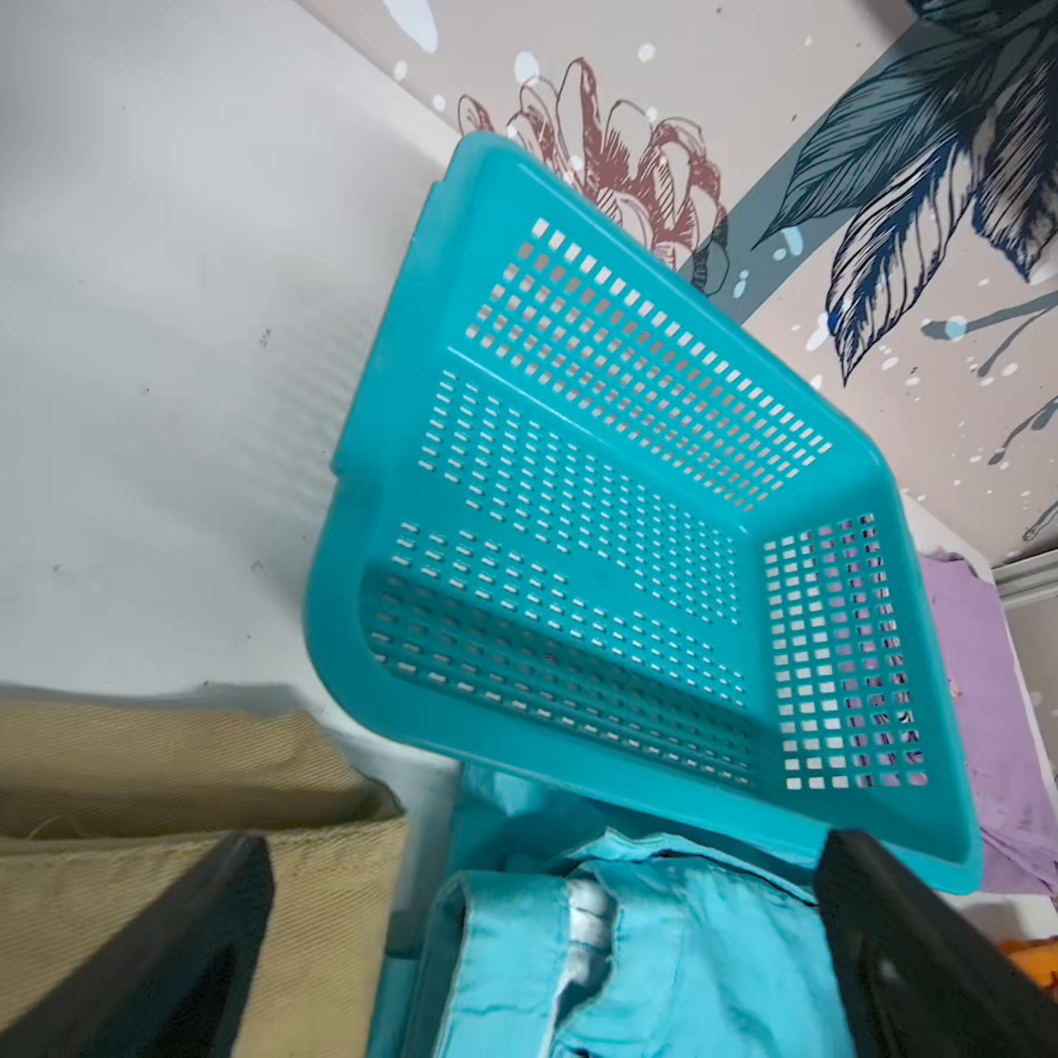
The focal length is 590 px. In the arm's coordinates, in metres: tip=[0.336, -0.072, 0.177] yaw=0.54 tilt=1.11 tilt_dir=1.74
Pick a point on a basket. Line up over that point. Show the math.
Basket: at (614, 592)
Spot straight below the gripper: (311, 868)
Error right in the picture: about 0.162 m
Error up in the picture: about 0.138 m
Picture right, in the arm's axes = (cos(yaw), sin(yaw)) = (cos(0.54), sin(0.54)) = (0.858, 0.514)
Picture up, in the arm's axes = (-sin(yaw), cos(yaw)) = (-0.514, 0.858)
Move = error right * picture right + error up * picture up = 0.162 * (0.858, 0.514) + 0.138 * (-0.514, 0.858) = (0.068, 0.202) m
Goal = tip + move = (0.336, -0.072) + (0.068, 0.202) = (0.404, 0.130) m
Length of the move = sqrt(0.068^2 + 0.202^2) = 0.213 m
Already lined up (within 0.02 m)? 0.213 >= 0.02, so no
